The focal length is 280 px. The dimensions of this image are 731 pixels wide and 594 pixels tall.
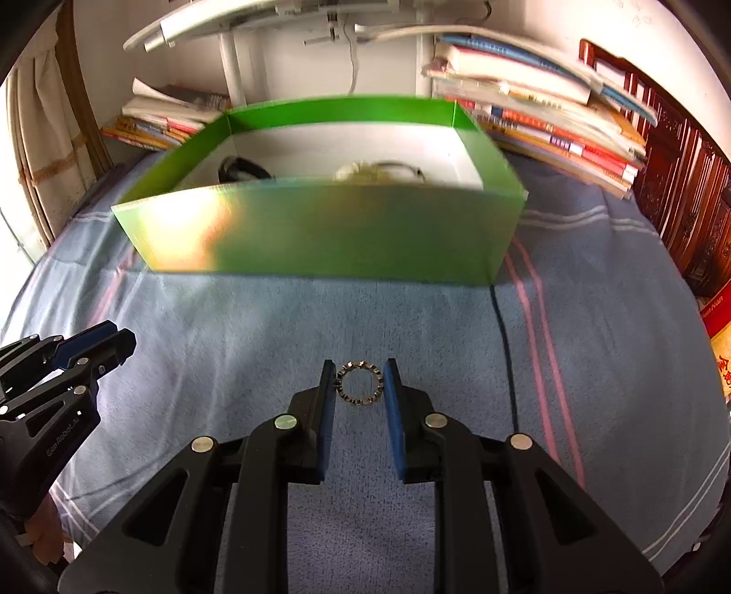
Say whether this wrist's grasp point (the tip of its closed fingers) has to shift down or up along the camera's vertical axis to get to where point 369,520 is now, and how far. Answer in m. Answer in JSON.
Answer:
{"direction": "down", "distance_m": 0.064}

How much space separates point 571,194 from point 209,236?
13.67 inches

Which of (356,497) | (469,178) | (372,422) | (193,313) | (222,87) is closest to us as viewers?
(356,497)

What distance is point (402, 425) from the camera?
0.252 ft

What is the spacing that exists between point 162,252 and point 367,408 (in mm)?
185

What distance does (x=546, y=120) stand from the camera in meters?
0.22

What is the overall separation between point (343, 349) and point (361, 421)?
0.137 feet

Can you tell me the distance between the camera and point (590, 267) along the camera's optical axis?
178 mm

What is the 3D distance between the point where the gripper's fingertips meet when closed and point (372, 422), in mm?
25

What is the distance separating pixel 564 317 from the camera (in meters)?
0.15

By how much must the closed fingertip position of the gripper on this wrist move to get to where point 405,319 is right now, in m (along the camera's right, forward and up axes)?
(0.024, 0.035, 0.023)

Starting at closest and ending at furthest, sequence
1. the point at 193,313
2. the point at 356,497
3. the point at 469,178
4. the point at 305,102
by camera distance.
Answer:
the point at 356,497, the point at 193,313, the point at 469,178, the point at 305,102

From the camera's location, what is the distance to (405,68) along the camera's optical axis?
1.284 feet

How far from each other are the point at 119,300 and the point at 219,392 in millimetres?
152

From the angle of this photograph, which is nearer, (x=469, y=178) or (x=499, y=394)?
(x=499, y=394)

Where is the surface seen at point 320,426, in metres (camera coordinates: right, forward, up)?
(-0.012, 0.077, -0.039)

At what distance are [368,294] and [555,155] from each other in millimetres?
318

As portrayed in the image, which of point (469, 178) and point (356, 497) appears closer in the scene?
point (356, 497)

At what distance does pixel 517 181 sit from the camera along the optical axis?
0.412ft

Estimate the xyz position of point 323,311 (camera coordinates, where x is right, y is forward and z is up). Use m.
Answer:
(-0.023, 0.169, -0.009)

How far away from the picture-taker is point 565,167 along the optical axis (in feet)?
0.88

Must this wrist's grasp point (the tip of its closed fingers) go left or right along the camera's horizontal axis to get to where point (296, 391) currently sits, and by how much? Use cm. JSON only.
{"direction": "left", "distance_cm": 3.5}

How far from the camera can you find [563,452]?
10.5 centimetres

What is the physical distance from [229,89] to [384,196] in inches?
19.47

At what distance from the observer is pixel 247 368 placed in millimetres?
147

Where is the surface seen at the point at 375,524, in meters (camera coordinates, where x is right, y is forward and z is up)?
(0.006, 0.096, -0.103)

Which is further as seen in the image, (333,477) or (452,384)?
(452,384)
